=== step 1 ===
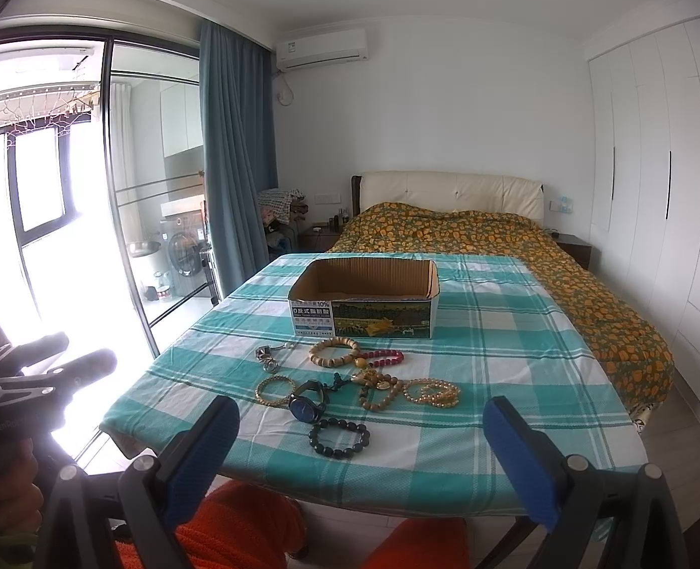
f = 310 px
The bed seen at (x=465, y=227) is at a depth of 2.30 m.
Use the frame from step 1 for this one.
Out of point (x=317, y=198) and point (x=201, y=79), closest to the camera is point (x=201, y=79).
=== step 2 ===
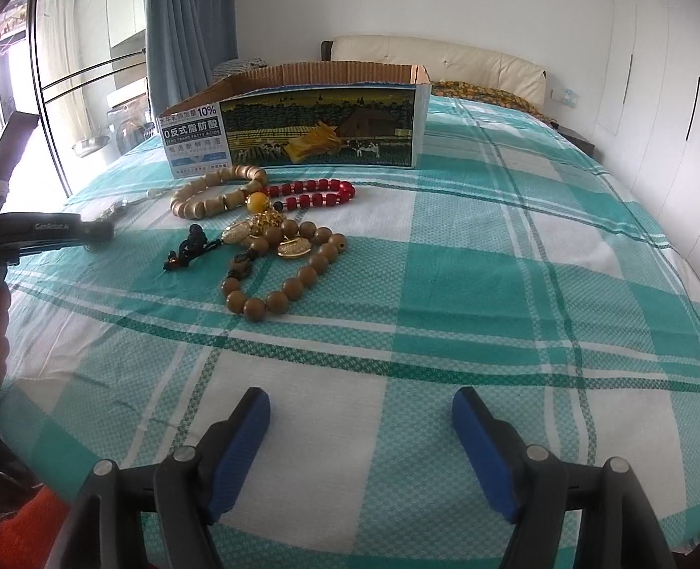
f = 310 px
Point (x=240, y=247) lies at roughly 0.19 m from the camera.
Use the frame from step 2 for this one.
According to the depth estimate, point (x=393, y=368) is 0.13 m from the camera.
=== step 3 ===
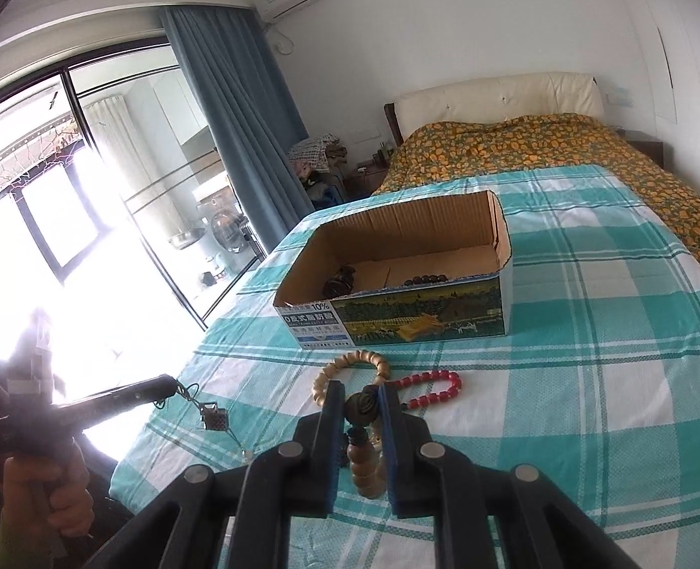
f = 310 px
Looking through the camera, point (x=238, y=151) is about 1.73 m away.
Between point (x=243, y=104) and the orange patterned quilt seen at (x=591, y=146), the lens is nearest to the orange patterned quilt seen at (x=591, y=146).
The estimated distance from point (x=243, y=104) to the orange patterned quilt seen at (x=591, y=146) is 2.25 m.
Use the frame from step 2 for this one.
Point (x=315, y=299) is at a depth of 0.16 m.
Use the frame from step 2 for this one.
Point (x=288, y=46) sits 1.97 m from the camera.
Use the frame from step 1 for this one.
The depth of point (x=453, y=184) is 2.44 m.
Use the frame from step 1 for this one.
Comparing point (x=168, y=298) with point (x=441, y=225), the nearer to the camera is point (x=441, y=225).
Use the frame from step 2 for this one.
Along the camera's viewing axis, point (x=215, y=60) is 1.88 m out.
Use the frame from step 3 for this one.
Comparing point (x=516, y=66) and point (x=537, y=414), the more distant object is point (x=516, y=66).
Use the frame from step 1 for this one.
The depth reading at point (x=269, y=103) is 2.60 m.
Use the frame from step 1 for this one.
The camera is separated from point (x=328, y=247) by 2.88 m.
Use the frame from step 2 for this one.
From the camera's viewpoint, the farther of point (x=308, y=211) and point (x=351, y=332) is point (x=308, y=211).
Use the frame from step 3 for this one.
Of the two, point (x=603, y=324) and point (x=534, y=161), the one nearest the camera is point (x=603, y=324).
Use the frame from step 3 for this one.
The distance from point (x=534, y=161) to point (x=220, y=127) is 1.87 m.
